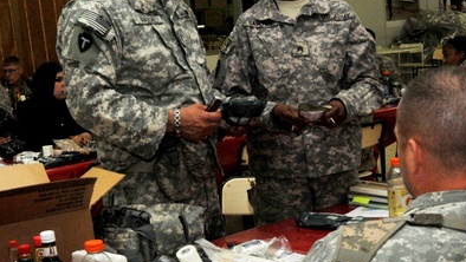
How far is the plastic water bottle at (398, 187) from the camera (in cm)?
277.0
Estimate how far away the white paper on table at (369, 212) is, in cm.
292.6
